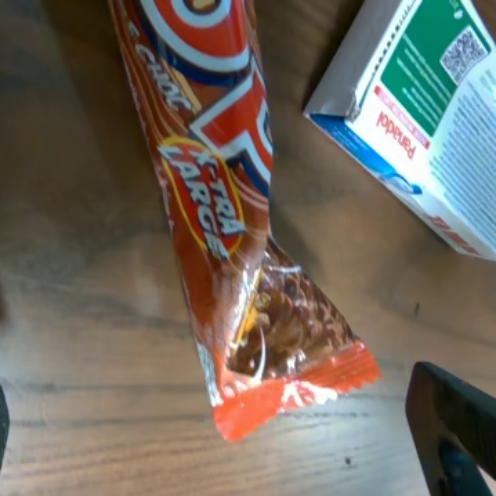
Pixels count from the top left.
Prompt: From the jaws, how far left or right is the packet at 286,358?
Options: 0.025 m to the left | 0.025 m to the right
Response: 0.025 m to the right

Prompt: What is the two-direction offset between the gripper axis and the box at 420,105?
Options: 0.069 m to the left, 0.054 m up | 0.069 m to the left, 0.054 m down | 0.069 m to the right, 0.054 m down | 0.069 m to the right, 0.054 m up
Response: 0.069 m to the right, 0.054 m up

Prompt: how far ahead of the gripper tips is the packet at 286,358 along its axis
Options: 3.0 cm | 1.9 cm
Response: 3.0 cm

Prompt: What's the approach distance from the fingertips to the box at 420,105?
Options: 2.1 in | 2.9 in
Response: 2.9 in

